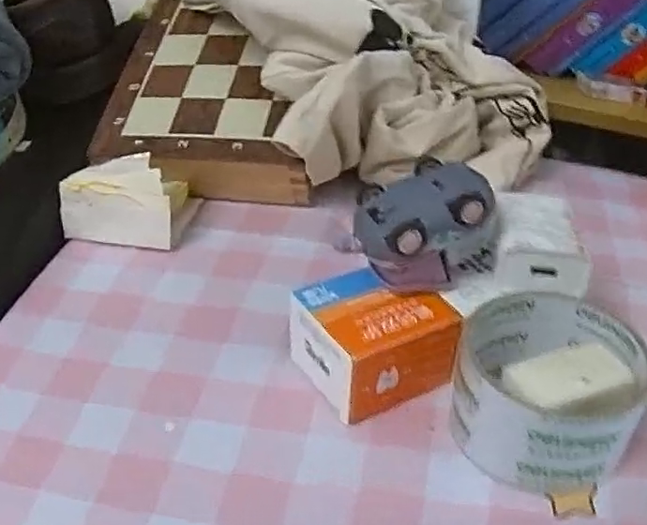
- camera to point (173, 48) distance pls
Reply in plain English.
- Maybe 48.4 centimeters.
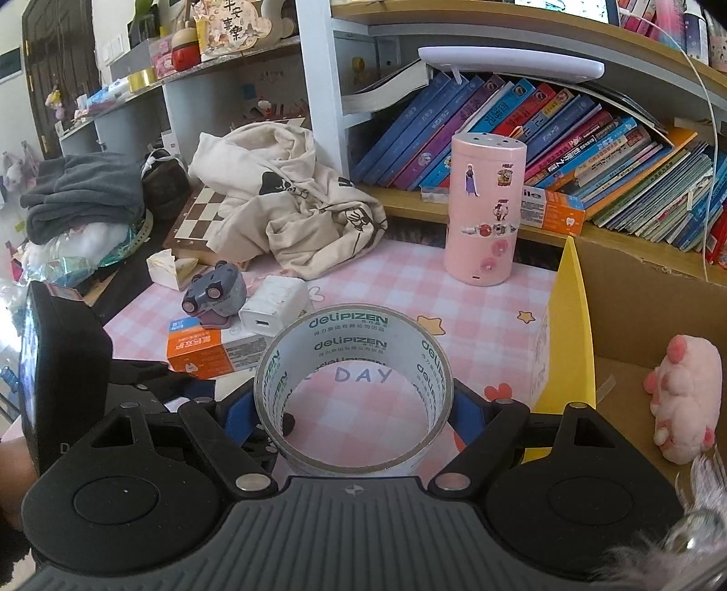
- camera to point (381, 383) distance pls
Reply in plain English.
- Maybe 28.8 centimeters.
